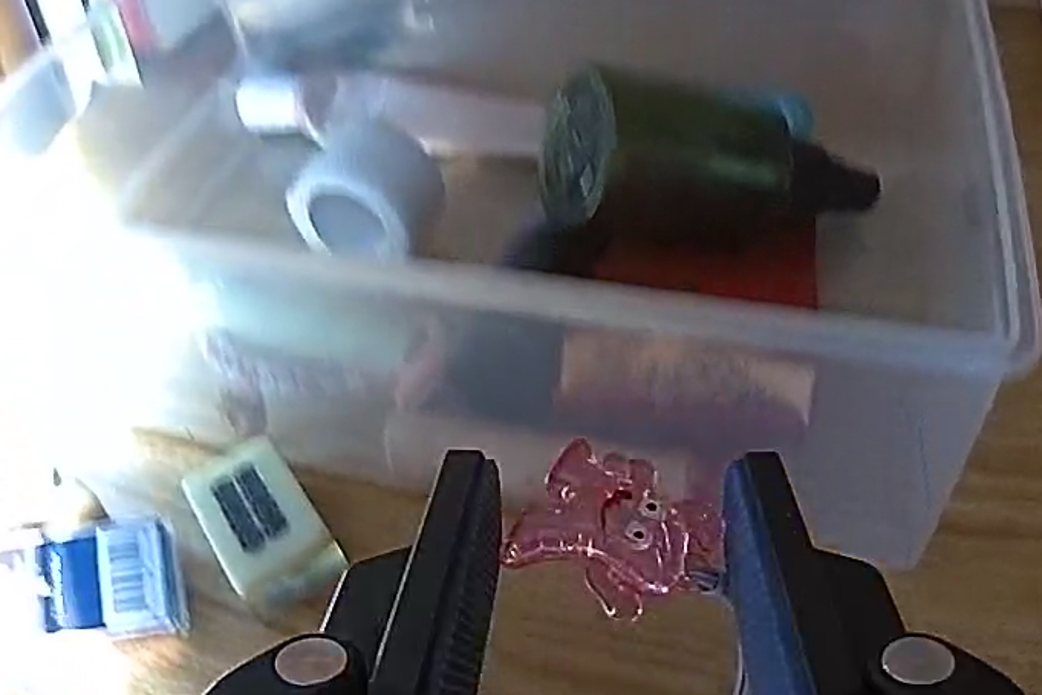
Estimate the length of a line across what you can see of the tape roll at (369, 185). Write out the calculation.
Actual size ≈ 3.9 cm
Opposite edges: (305, 162), (430, 228)
Size in pixels = √((430 − 305)² + (228 − 162)²) = 141 px
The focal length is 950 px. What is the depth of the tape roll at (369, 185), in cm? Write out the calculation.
Distance from the camera = focal length × actual size / size in pixels = 950 × 3.9 / 141 = 26.3 cm
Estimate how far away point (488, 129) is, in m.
0.298
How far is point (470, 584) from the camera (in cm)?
9.3
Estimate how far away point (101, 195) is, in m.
0.268
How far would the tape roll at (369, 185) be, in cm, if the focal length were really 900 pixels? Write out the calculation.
Distance from the camera = focal length × actual size / size in pixels = 900 × 3.9 / 141 = 24.9 cm
